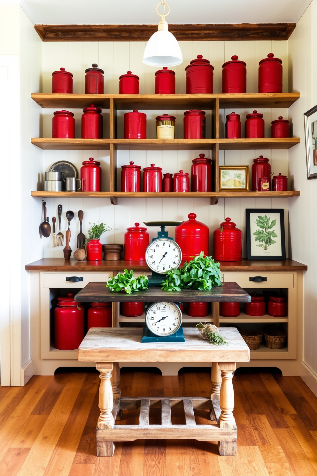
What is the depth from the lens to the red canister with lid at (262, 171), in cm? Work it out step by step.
Edge pixels: (257, 158), (257, 190)
True size across the view: about 27.7 cm
Apparent size = 190 - 158 = 32 px
Focal length: about 390 px
Distance = focal length * true size / apparent size = 390 * 27.7 / 32 = 337.6 cm
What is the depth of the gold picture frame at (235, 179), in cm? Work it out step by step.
Edge pixels: (219, 178), (248, 178)
True size across the view: about 25.5 cm
Apparent size = 248 - 219 = 29 px
Distance = focal length * true size / apparent size = 390 * 25.5 / 29 = 342.9 cm
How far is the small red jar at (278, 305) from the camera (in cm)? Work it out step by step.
Edge pixels: (277, 295), (277, 316)
True size across the view: about 16.7 cm
Apparent size = 316 - 295 = 21 px
Distance = focal length * true size / apparent size = 390 * 16.7 / 21 = 310.1 cm
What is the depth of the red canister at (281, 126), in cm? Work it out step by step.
Edge pixels: (280, 116), (280, 137)
True size across the view: about 18.0 cm
Apparent size = 137 - 116 = 21 px
Distance = focal length * true size / apparent size = 390 * 18.0 / 21 = 334.3 cm
